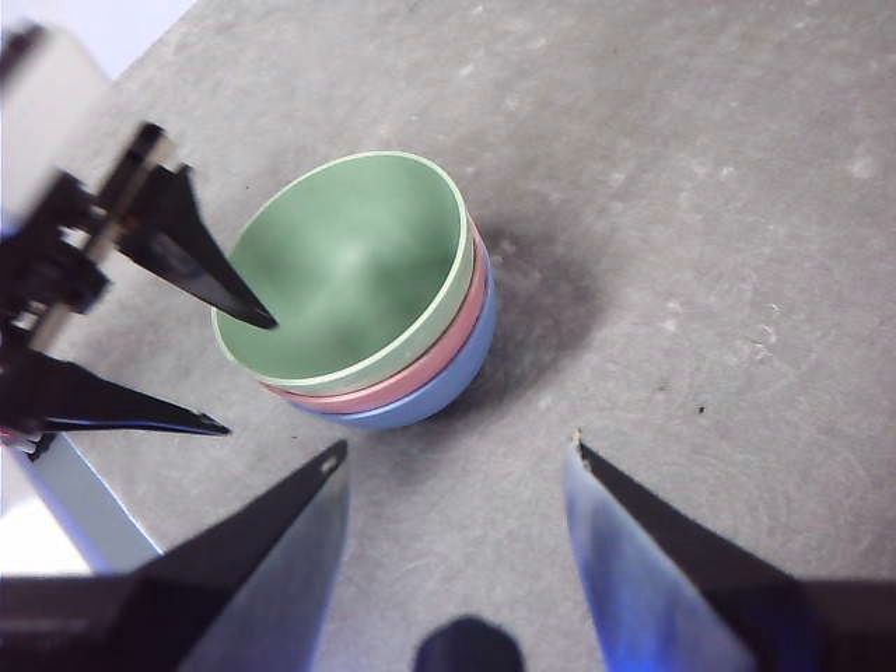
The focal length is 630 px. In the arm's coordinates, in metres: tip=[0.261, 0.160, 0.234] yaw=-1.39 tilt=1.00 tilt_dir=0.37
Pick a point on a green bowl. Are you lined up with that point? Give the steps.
Green bowl: at (352, 268)
Going straight down, the gripper lands at: (580, 634)
Gap right in the picture ≈ -0.119 m
Gap up in the picture ≈ 0.212 m
Picture right, in the arm's axes = (cos(yaw), sin(yaw)) = (cos(-1.39), sin(-1.39)) = (0.180, -0.984)
Picture up, in the arm's axes = (-sin(yaw), cos(yaw)) = (0.984, 0.180)
Move = gap right × picture right + gap up × picture up = -0.119 × (0.180, -0.984) + 0.212 × (0.984, 0.180) = (0.187, 0.155) m
New position = tip + move = (0.261, 0.160) + (0.187, 0.155) = (0.448, 0.315) m
Distance to move = √(0.187² + 0.155²) = 0.243 m
Lined up (within 0.02 m)? 0.243 ≥ 0.02, so no
